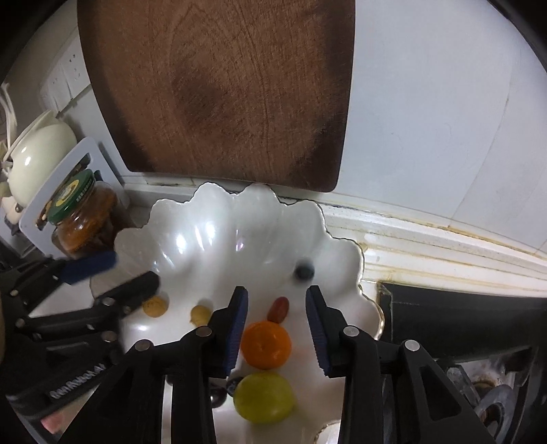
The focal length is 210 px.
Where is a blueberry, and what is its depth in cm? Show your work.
Location: (304, 272)
Opposite edges: (303, 259), (303, 282)
Size in the image = 282 - 259 = 23 px
Physical size ~ 2.5 cm
Distance from the camera = focal length * physical size / size in the image = 210 * 2.5 / 23 = 22.8 cm
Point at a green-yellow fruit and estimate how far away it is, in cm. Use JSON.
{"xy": [264, 397], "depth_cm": 11.7}
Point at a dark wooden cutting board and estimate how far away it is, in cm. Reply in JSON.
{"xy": [218, 89], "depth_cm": 12.4}
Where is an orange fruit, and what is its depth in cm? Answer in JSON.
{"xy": [266, 344], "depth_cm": 15.4}
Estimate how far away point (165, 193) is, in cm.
28.0
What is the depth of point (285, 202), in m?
0.23
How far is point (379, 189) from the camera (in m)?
0.20
